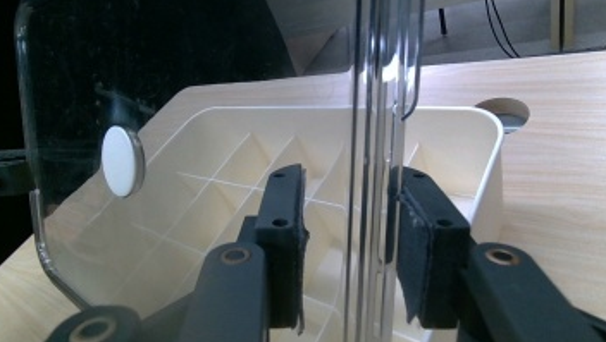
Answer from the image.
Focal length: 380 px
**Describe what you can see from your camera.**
Two dark gripper fingers reach in from the bottom of the view, on either side of the edge of a clear, see-through piece with a round white disc on it. Behind it, a cream-coloured container divided into square compartments sits on a light wood-look surface. The background has a dark area at the upper left and a grey floor with some cables.

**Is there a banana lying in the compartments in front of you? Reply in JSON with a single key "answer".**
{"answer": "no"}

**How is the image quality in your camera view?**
Slightly soft and grainy

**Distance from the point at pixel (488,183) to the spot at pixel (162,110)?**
169 mm

